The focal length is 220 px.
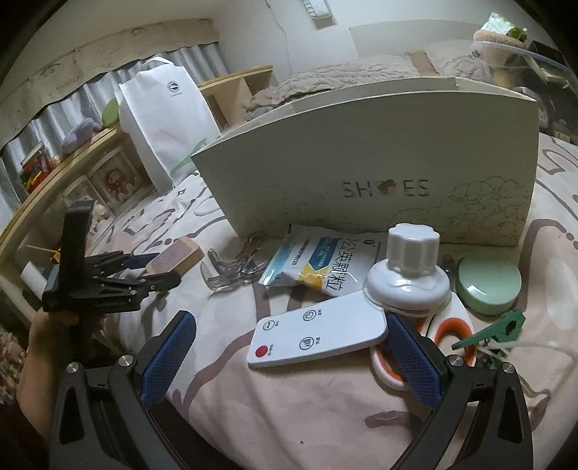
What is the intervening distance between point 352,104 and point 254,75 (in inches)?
54.60

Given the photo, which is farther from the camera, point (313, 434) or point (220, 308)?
point (220, 308)

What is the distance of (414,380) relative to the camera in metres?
0.069

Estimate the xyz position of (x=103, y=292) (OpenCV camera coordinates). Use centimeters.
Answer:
(-18.0, 4.2, 15.4)

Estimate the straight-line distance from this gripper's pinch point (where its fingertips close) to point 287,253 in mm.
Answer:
61

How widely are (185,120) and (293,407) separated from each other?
69.7 centimetres

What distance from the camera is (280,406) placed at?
0.335 ft

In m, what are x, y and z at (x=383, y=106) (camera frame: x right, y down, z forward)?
(0.054, -0.083, 0.103)

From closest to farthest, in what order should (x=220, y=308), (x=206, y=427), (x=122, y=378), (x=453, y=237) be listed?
(x=122, y=378)
(x=206, y=427)
(x=453, y=237)
(x=220, y=308)

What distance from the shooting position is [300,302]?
0.509 feet

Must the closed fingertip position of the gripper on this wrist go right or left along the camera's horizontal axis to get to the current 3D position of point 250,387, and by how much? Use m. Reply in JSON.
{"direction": "left", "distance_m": 0.026}

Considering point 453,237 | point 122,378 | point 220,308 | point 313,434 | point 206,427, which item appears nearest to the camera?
point 122,378

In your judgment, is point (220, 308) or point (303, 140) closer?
point (303, 140)

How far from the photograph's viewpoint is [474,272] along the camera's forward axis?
10.7 centimetres

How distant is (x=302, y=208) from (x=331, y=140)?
0.229 feet

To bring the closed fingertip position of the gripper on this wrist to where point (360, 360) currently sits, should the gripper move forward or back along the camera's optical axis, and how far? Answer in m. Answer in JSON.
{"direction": "back", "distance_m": 0.022}

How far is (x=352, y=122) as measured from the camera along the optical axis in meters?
0.120

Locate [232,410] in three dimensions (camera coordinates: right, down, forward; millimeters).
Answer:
(-37, 102, 110)

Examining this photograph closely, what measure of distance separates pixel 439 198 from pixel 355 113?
0.080 meters

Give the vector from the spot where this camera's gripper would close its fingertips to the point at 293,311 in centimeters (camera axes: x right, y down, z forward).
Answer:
(0.0, 0.3, 0.8)

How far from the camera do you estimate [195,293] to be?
20.7 cm

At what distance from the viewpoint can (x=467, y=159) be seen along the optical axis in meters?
0.098

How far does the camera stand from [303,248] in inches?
6.94

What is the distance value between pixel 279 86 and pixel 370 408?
113.8cm

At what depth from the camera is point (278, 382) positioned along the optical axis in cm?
11.4

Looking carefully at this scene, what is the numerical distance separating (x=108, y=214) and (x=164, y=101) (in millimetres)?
434

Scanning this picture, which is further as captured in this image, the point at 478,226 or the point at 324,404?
the point at 478,226
